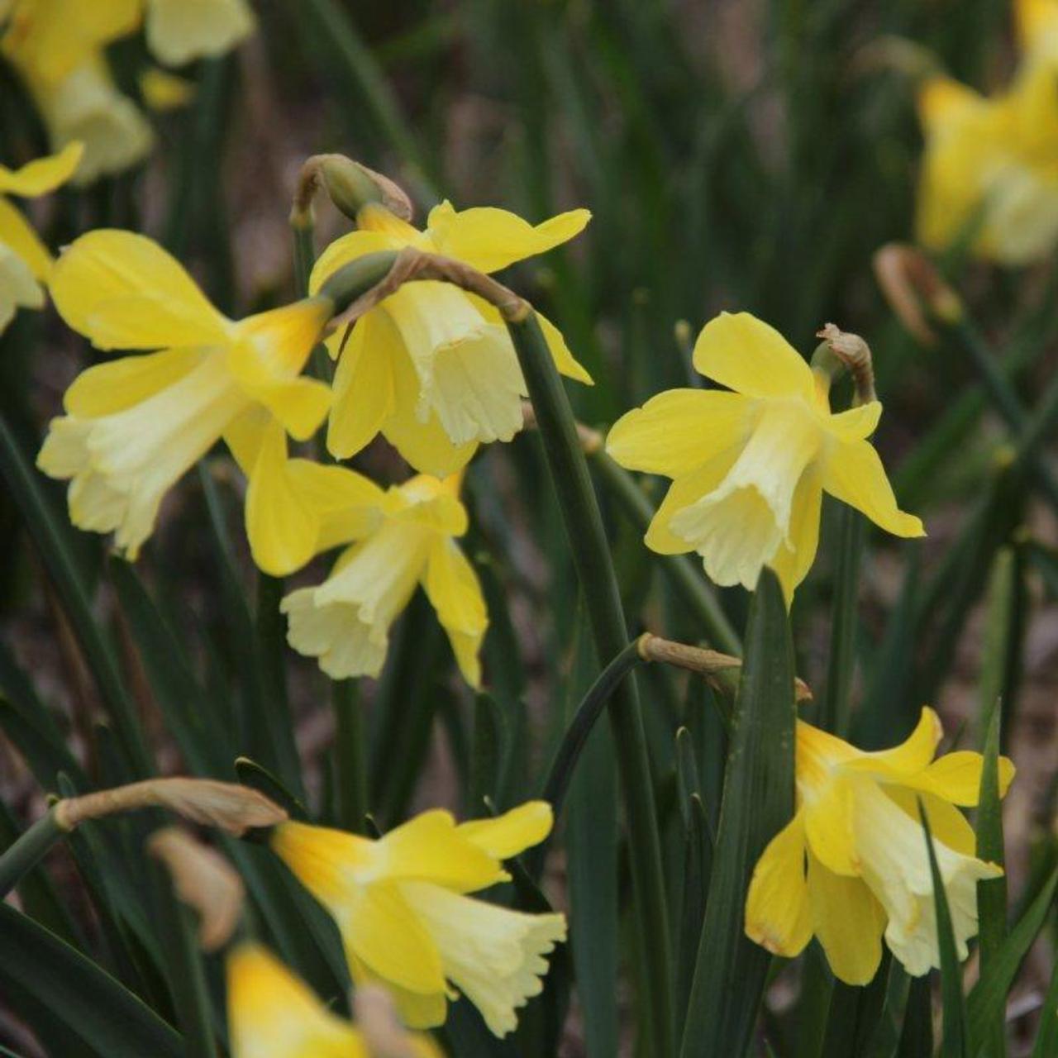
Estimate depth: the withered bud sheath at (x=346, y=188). The withered bud sheath at (x=346, y=188) sits about 474 mm away.
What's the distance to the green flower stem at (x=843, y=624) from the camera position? 520 mm.
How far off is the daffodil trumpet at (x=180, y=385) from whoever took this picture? The camera is 451 mm from the daffodil trumpet at (x=180, y=385).
